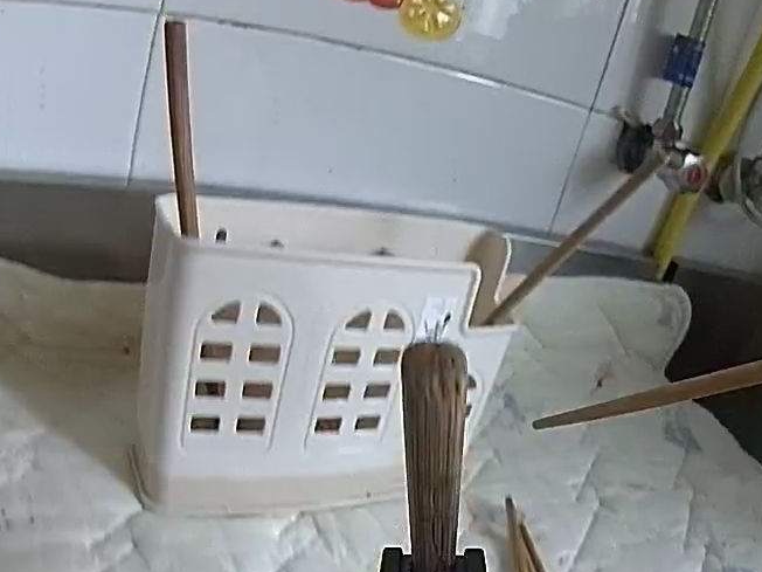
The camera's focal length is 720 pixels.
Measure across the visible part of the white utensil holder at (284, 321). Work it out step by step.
True size ≈ 15.6 cm
Opposite edges: (314, 506), (337, 208)
Apparent size = √((337 − 314)² + (506 − 208)²) = 299 px
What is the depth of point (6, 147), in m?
0.371
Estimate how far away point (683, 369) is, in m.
0.699
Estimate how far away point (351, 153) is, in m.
0.477
